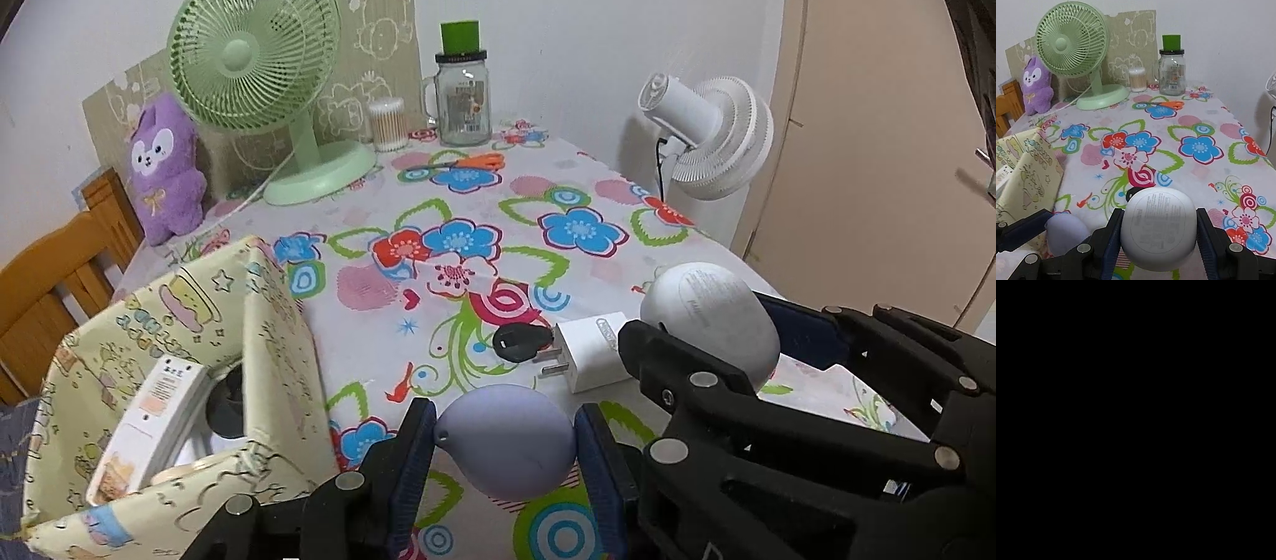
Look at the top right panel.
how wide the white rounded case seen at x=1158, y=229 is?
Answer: 42 mm
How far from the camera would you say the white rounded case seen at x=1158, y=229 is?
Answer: 93 mm
